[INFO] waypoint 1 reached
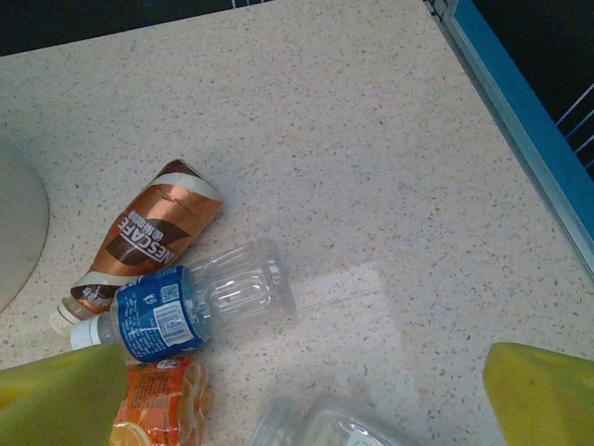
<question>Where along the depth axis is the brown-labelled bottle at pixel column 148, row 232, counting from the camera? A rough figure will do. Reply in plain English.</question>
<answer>0.28 m from the camera.</answer>
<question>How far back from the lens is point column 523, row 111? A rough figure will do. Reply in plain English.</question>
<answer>It's 0.39 m away.</answer>
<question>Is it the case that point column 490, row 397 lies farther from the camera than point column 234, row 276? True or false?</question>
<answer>false</answer>
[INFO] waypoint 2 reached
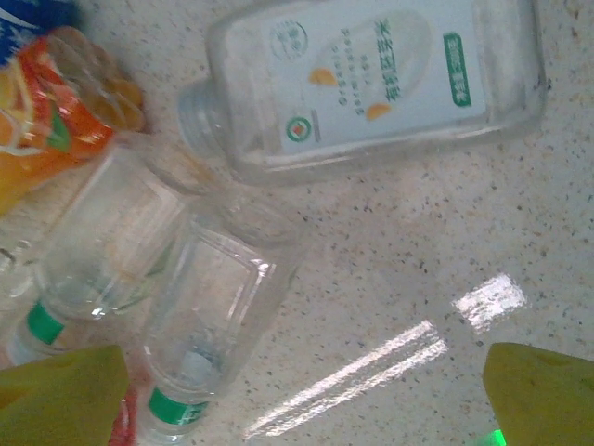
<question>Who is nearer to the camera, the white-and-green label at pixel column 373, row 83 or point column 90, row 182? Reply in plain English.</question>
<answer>The white-and-green label at pixel column 373, row 83, I think.</answer>
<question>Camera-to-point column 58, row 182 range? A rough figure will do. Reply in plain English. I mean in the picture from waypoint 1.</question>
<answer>It's about 0.37 m away.</answer>
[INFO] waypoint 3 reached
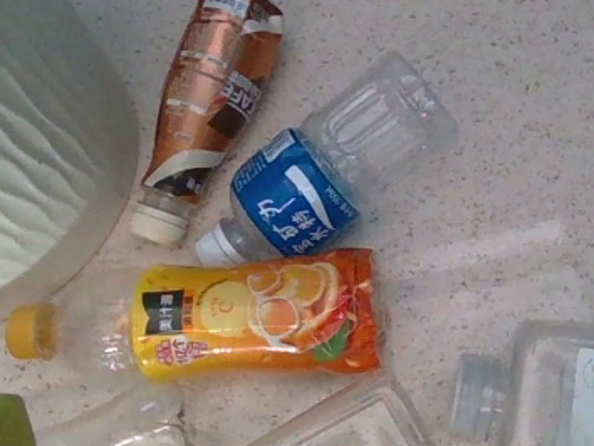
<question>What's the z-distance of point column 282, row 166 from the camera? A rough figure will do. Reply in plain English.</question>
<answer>Approximately 0.35 m.</answer>
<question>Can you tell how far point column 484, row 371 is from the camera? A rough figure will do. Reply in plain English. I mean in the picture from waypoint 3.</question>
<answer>0.32 m.</answer>
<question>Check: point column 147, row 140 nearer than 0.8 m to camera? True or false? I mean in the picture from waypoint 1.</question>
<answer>true</answer>
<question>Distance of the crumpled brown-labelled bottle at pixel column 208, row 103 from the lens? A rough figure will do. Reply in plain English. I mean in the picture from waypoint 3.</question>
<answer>The depth is 0.39 m.</answer>
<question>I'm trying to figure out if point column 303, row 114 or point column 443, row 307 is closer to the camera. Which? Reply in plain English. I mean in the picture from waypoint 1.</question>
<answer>Pretty sure it's point column 443, row 307.</answer>
